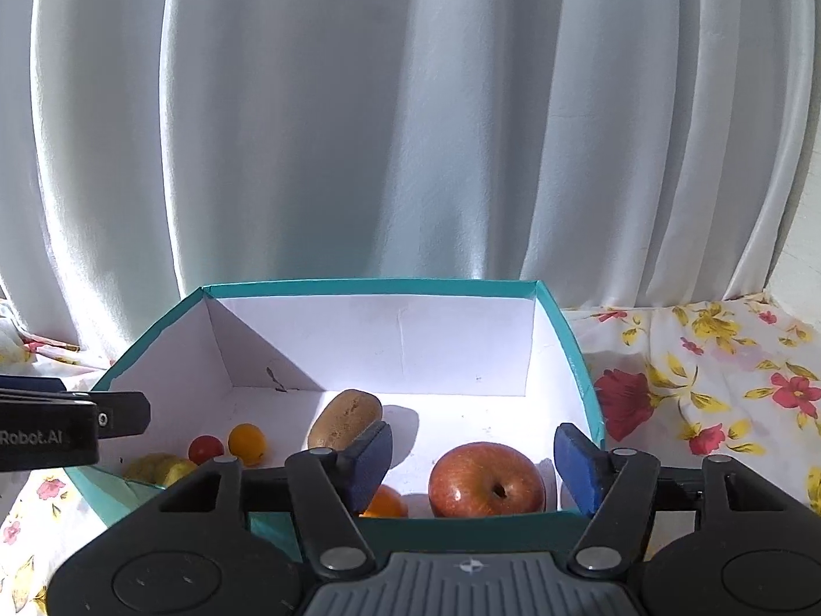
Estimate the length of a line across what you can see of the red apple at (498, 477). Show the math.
Real size: about 6.4 cm
Opposite edges: (428, 483), (539, 474)
Apparent size = sqrt((539 - 428)^2 + (483 - 474)^2) = 111 px
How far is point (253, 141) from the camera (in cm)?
30.8
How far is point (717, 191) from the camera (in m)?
0.435
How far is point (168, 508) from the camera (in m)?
0.062
